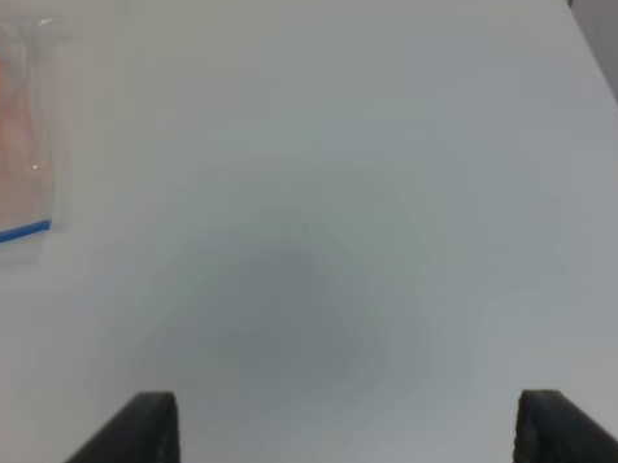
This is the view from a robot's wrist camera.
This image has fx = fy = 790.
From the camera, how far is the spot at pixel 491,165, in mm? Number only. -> 506
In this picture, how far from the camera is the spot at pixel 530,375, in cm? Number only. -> 40.3
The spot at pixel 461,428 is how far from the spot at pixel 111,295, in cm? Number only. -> 20.2
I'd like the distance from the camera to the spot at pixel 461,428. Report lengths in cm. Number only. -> 38.4
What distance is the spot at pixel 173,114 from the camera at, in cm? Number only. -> 54.0
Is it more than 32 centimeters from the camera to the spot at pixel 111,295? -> yes
